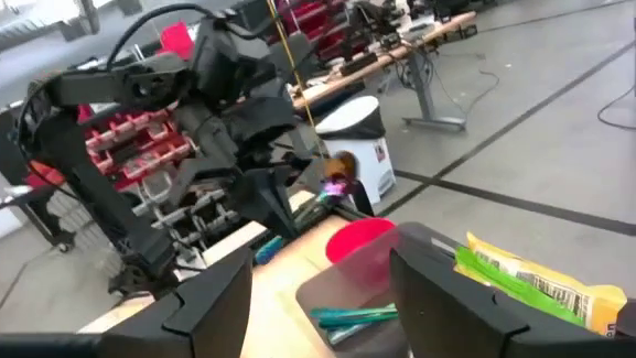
In camera terms, does the TCP go up or down to point at the snack packet at pixel x=595, y=302?
a: down
b: up
Answer: a
How far does the snack packet at pixel x=595, y=302 sit to either side of the jaws?
a: right: 204mm
b: left: 204mm
Answer: a
Quick one: depth of the snack packet at pixel x=595, y=302?
a: 244mm
b: 76mm
c: 136mm
d: 42mm
Answer: a
